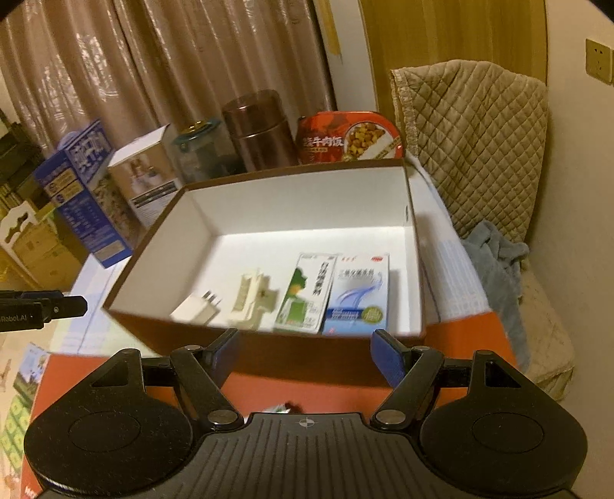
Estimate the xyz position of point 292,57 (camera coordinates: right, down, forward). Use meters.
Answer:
(-0.066, -0.985, 1.103)

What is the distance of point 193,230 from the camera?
0.45m

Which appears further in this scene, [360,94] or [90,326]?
[360,94]

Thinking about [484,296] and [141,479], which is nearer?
[141,479]

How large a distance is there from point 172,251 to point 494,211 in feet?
2.41

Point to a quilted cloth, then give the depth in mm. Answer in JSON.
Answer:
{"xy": [472, 142], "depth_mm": 512}

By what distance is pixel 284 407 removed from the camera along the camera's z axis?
260 millimetres

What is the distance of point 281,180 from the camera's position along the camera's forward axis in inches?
15.30

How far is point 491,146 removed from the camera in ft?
1.69

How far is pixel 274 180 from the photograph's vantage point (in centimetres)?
39.0

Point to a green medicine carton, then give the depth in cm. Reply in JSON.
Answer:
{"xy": [307, 294], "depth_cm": 33.3}

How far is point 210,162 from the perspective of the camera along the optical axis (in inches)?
20.11

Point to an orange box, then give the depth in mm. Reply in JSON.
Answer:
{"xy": [301, 356], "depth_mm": 232}

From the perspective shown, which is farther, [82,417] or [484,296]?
[484,296]

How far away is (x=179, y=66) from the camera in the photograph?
102.0cm

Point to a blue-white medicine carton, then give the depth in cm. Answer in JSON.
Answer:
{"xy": [357, 294], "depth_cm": 30.5}

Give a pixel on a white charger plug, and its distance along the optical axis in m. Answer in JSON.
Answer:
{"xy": [196, 307], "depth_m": 0.365}

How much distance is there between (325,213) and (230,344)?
0.33m

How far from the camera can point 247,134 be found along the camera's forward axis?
0.46 metres

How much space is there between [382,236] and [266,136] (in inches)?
10.24

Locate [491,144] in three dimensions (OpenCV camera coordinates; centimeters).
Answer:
(42.1, -27.5, 51.4)

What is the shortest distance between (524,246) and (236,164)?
2.324 ft
